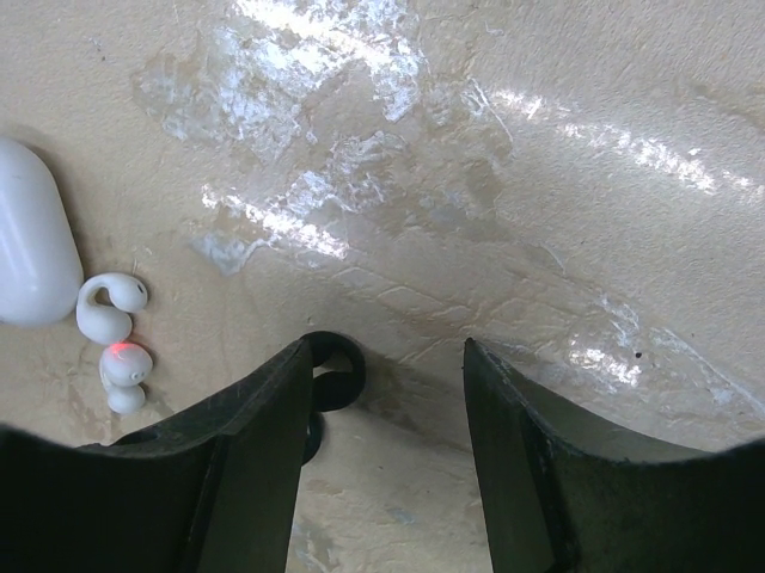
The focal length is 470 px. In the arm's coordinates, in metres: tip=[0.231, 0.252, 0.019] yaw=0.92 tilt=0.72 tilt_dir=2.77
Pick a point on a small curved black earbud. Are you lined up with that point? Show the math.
Small curved black earbud: at (343, 388)
Spot straight below the gripper: (393, 342)
Error right in the image ≈ -0.016 m
Error up in the image ≈ -0.016 m
Image right, in the arm's axes = (cos(yaw), sin(yaw)) = (cos(0.92), sin(0.92)) = (0.606, 0.796)
Image up, in the arm's axes = (-sin(yaw), cos(yaw)) = (-0.796, 0.606)
Move = error right × image right + error up × image up = -0.016 × (0.606, 0.796) + (-0.016) × (-0.796, 0.606) = (0.003, -0.022) m
Target = tip + move = (0.231, 0.252) + (0.003, -0.022) = (0.234, 0.230) m
Length of the move = √(0.003² + (-0.022)²) = 0.022 m
Lined up (within 0.02 m)? 0.022 ≥ 0.02, so no
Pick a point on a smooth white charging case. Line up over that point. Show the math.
Smooth white charging case: at (26, 239)
Spot straight below the gripper: (393, 342)
Error right in the image ≈ -0.121 m
Error up in the image ≈ 0.035 m
Image right, in the arm's axes = (cos(yaw), sin(yaw)) = (cos(0.92), sin(0.92)) = (0.606, 0.796)
Image up, in the arm's axes = (-sin(yaw), cos(yaw)) = (-0.796, 0.606)
Move = error right × image right + error up × image up = -0.121 × (0.606, 0.796) + 0.035 × (-0.796, 0.606) = (-0.101, -0.075) m
Target = tip + move = (0.231, 0.252) + (-0.101, -0.075) = (0.130, 0.177) m
Length of the move = √((-0.101)² + (-0.075)²) = 0.126 m
Lined up before the move (within 0.02 m)? 0.126 ≥ 0.02, so no
